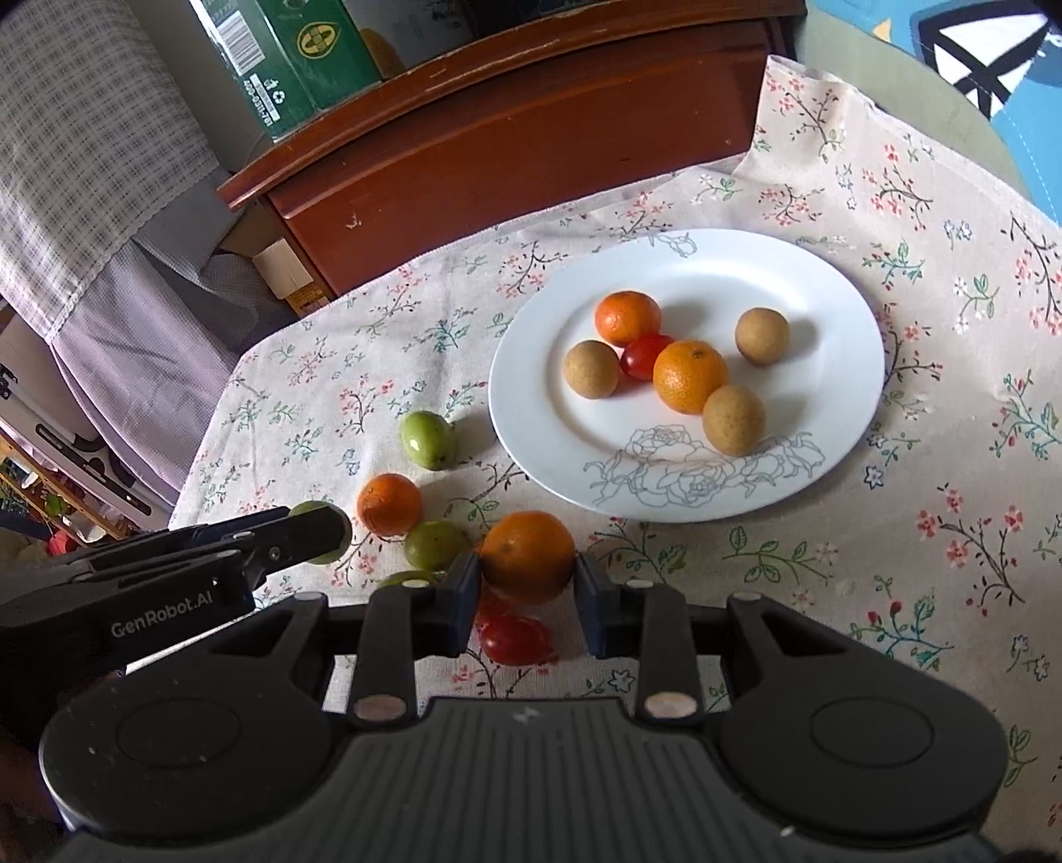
**Question:** How wide must the gripper open to fit around the green fruit at pixel (429, 441), in millimeters? Use a full sentence.
**Answer:** The green fruit at pixel (429, 441) measures 30 millimeters across.

**Question:** Depth estimate for the red cherry tomato at pixel (639, 358), please. Measure in millimeters. Use a full sentence.
**Answer:** The red cherry tomato at pixel (639, 358) lies at roughly 229 millimeters from the camera.

**Question:** Camera-wise, the green fruit at pixel (429, 441) or the white plate, which is closer? Use a full sentence.
**Answer:** Out of the green fruit at pixel (429, 441) and the white plate, closest to the camera is the white plate.

